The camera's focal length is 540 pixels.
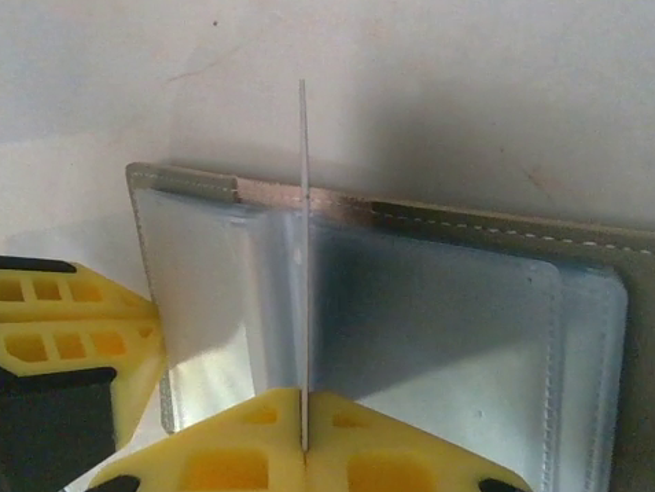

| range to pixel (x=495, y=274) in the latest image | 98 mm |
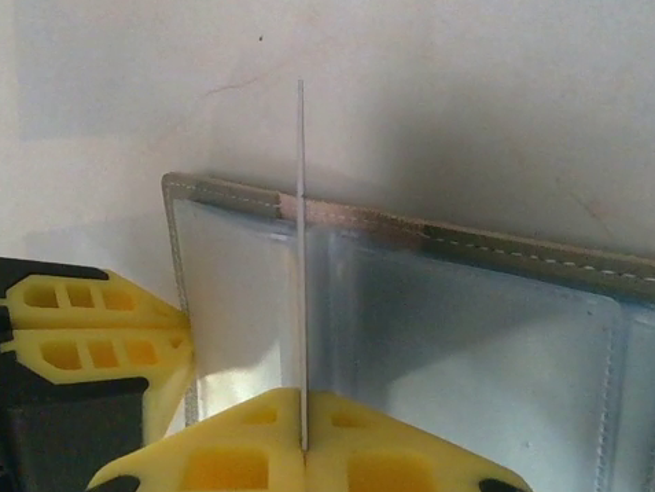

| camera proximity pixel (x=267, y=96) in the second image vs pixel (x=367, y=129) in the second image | pixel (x=367, y=129) in the second image |
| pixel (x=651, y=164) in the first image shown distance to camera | 85 mm |
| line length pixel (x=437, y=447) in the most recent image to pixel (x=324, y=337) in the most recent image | 65 mm |
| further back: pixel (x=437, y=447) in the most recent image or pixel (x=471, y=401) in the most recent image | pixel (x=471, y=401) in the most recent image |
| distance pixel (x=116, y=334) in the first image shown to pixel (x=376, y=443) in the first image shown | 116 mm |
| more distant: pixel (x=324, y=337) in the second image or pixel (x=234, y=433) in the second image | pixel (x=324, y=337) in the second image |
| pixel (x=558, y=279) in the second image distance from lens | 102 mm |
